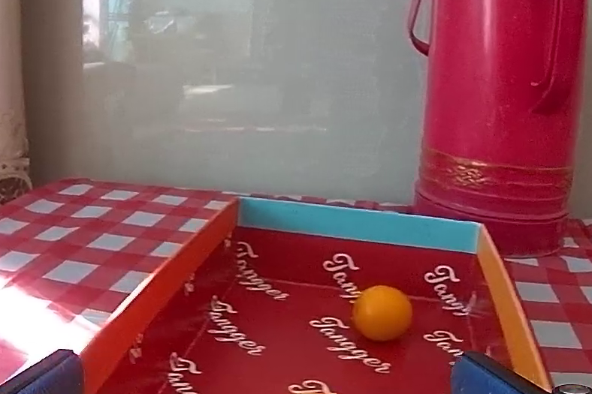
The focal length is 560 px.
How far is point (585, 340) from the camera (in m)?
0.317
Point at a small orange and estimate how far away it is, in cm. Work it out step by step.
Pixel: (380, 309)
Opposite edges: (352, 313), (412, 313)
Apparent size = 412 − 352 = 60 px
True size ≈ 3.4 cm
Depth = focal length × true size ÷ apparent size = 560 × 3.4 ÷ 60 = 31.7 cm
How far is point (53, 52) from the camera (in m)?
0.653
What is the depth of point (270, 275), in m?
0.390
